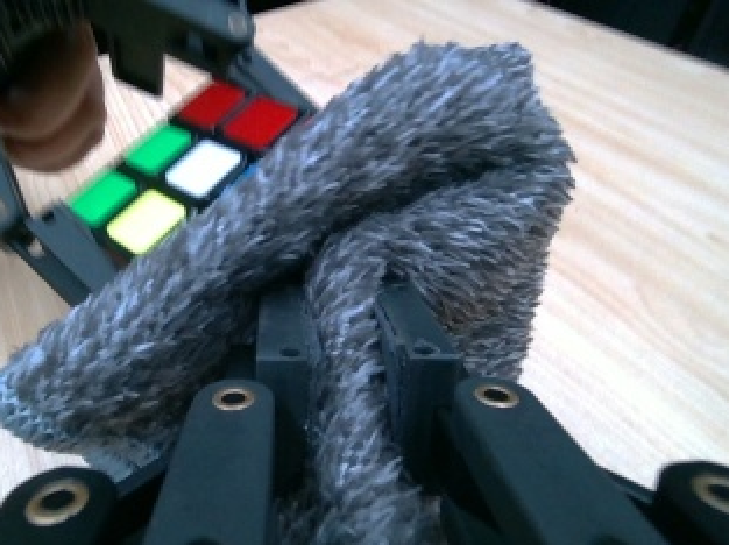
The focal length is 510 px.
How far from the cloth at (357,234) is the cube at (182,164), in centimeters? 5.4 cm
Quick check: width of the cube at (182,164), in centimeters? 1.5 cm
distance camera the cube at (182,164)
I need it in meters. 0.123 m
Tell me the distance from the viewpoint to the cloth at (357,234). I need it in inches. 3.5 in
